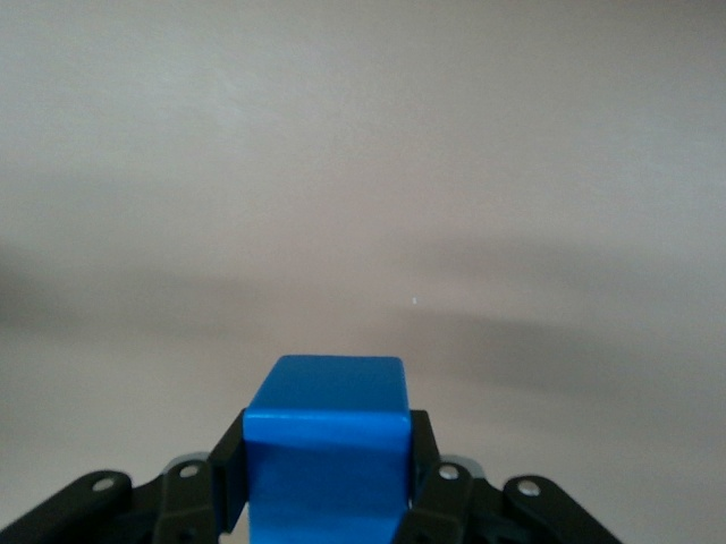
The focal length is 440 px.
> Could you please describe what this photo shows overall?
A smooth blue block sits between the black fingers of a gripper at the bottom of the view. Behind it is a plain, pale greyish surface with soft shadows across it. The rest of the scene is empty apart from a tiny white speck.
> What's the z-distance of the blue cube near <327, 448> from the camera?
13.1 cm.
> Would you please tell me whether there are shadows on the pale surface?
Yes, there are soft shadows on it.
